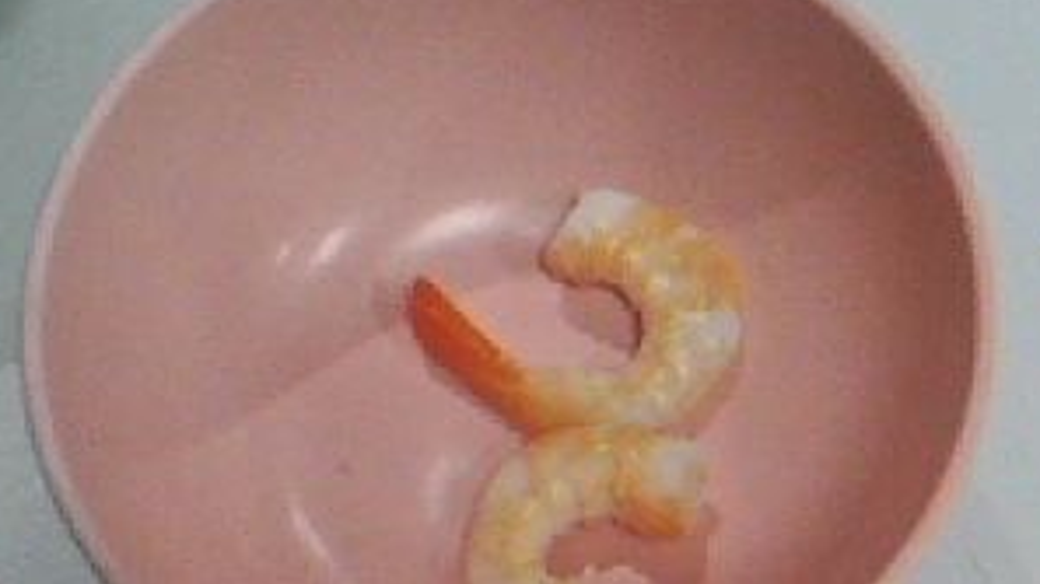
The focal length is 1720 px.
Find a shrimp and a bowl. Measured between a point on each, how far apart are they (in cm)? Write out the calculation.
Shrimp: pixel (586, 473), depth: about 27.4 cm
Bowl: pixel (383, 106), depth: about 28.1 cm
Difference across the image: about 6.8 cm
Depth difference = 28.1 - 27.4 = 0.7 cm
Distance = sqrt(difference across the image^2 + depth difference^2) = sqrt(6.8^2 + 0.7^2) = 6.8 cm
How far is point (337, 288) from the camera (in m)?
0.291
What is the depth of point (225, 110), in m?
0.266
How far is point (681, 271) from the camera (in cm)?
28.5
